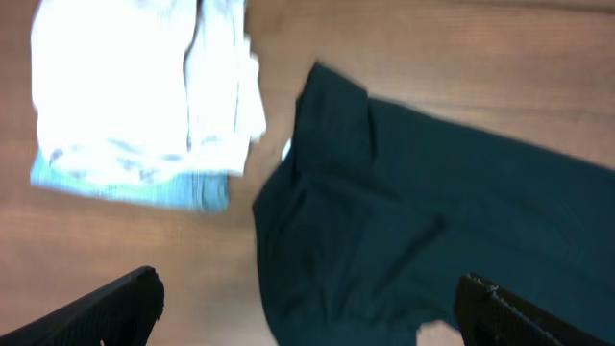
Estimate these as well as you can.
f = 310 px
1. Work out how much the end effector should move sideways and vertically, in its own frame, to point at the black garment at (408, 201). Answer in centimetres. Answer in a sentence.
The sideways and vertical offset from the gripper's axis to the black garment at (408, 201) is 14.2 cm right and 15.8 cm down.
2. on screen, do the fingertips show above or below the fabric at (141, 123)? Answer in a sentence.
In the photo, the fingertips are below the fabric at (141, 123).
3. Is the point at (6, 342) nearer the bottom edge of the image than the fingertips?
Yes.
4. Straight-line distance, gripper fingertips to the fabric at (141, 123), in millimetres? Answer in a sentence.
The separation between the fingertips and the fabric at (141, 123) measures 373 mm.
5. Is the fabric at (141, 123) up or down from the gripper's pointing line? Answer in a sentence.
In the end effector's frame, pointing straight at the fabric at (141, 123) requires the gripper to move down.
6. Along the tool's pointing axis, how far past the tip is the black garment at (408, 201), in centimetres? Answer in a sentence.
For the fingertips to be even with the black garment at (408, 201), the arm must advance 31.0 cm.
